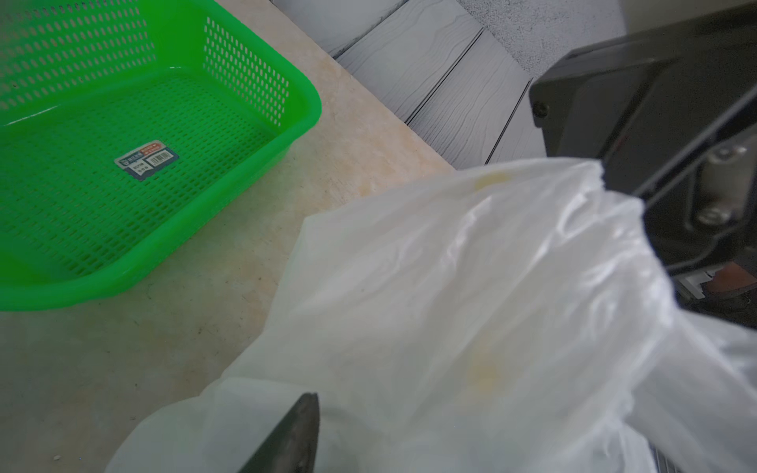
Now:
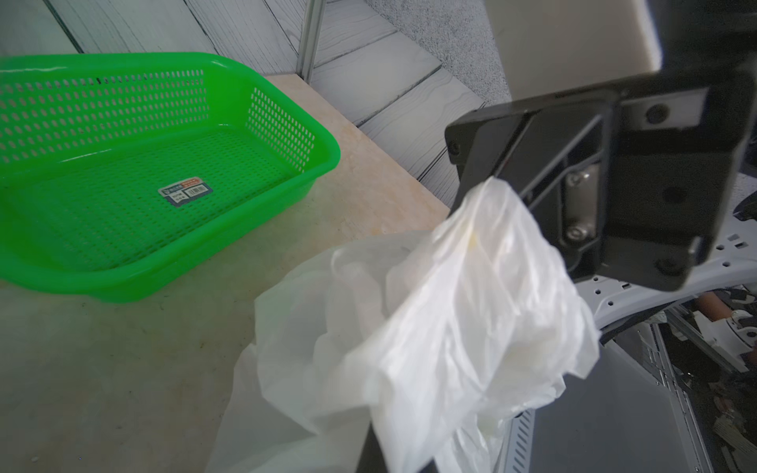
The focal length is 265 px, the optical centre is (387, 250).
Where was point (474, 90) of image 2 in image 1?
[471, 12]
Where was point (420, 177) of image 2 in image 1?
[408, 120]
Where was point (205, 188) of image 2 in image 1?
[169, 154]
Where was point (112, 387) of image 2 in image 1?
[116, 381]
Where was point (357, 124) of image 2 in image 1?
[335, 55]
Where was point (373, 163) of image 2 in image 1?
[358, 106]
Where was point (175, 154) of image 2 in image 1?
[124, 112]
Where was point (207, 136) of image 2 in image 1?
[158, 85]
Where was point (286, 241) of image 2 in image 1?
[271, 209]
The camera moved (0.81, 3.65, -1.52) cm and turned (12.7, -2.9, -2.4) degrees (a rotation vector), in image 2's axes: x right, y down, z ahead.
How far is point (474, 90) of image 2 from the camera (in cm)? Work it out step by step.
Match in image 1: (471, 12)
Lens distortion: small, but non-square pixels can throw off triangulation
Estimated depth: about 60.8 cm
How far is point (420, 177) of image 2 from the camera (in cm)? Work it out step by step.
Match in image 1: (408, 120)
Lens distortion: small, but non-square pixels can throw off triangulation
Estimated depth: about 74.1 cm
